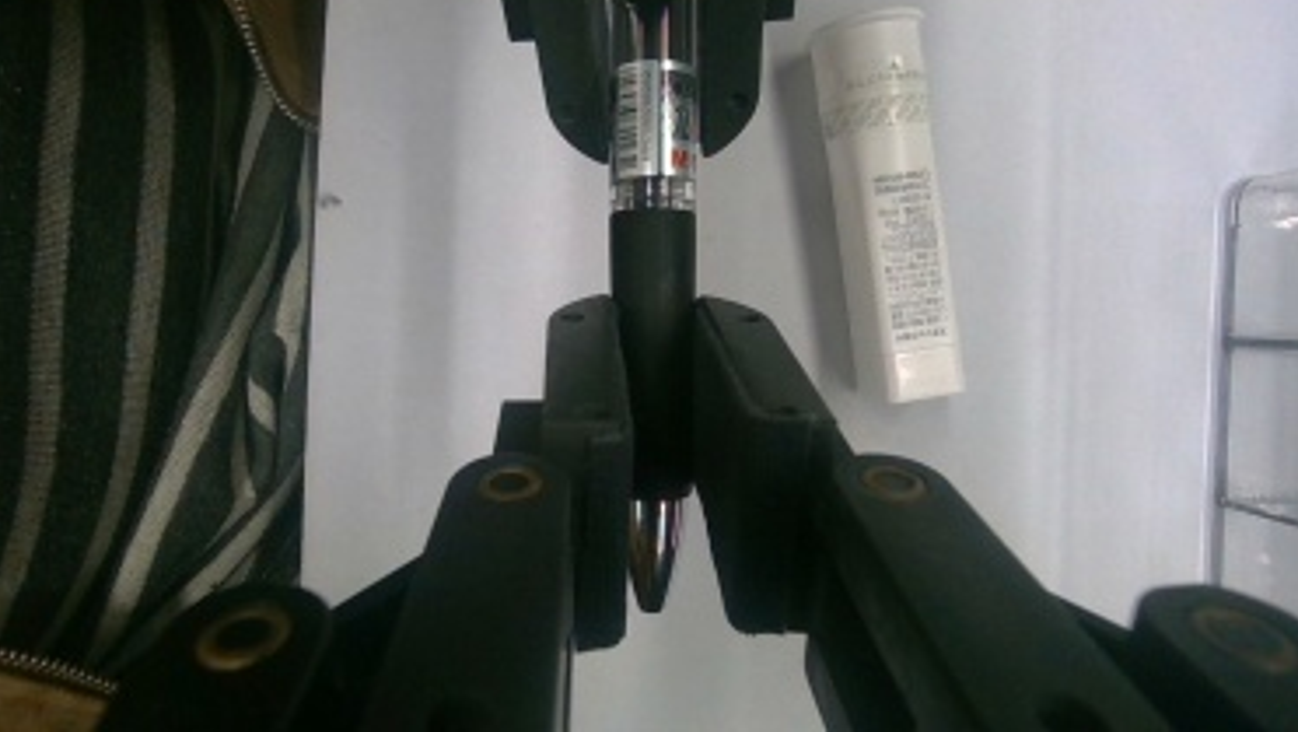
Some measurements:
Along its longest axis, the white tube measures 3.4 inches.
